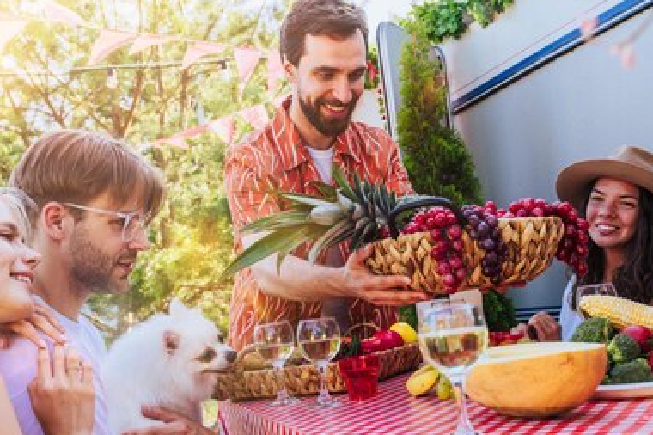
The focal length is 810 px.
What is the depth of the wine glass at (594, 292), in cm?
233.4
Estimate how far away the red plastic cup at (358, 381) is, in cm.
212.7
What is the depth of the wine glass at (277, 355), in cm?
225.6
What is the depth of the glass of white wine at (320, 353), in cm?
210.9
